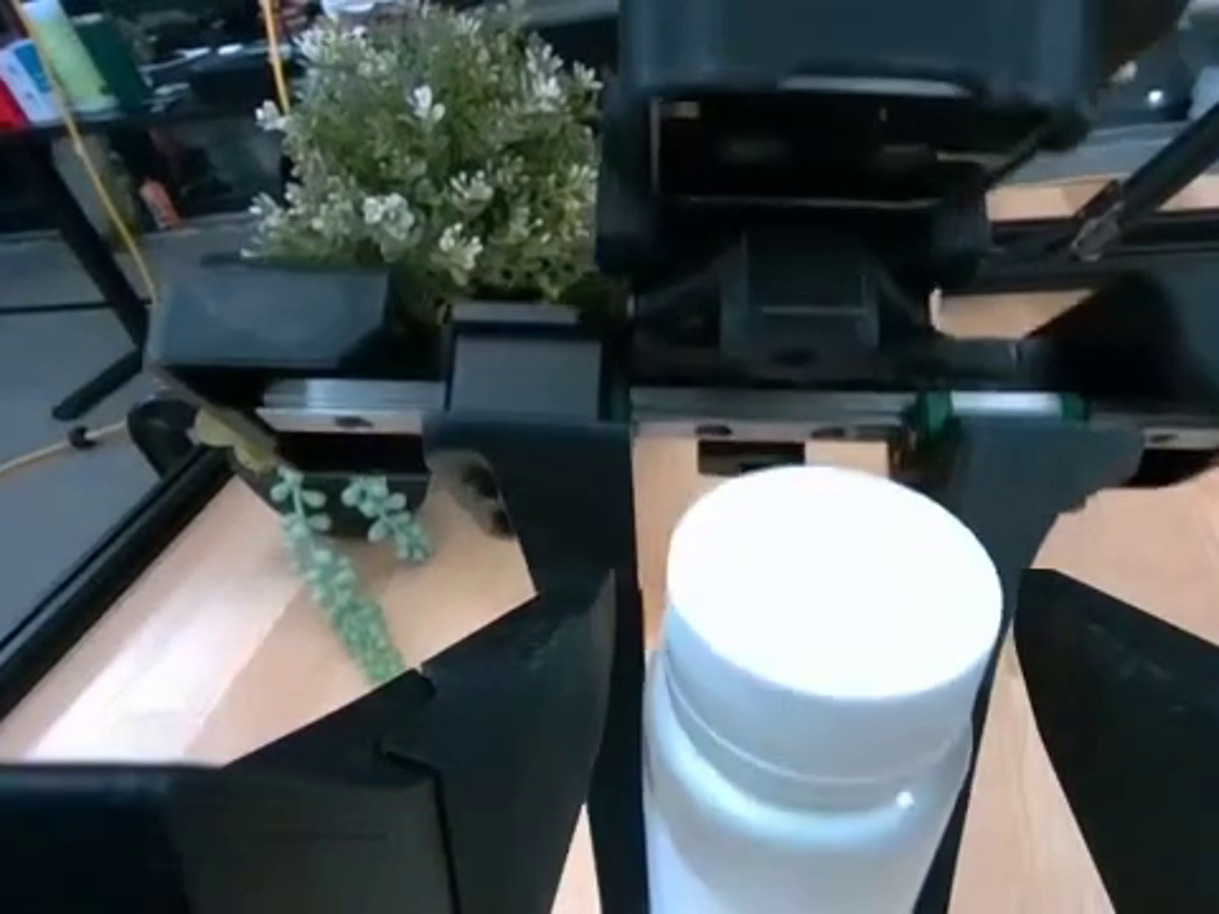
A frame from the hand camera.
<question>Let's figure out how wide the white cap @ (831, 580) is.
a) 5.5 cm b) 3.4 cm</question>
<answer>b)</answer>
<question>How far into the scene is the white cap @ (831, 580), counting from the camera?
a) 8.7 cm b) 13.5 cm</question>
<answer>a)</answer>
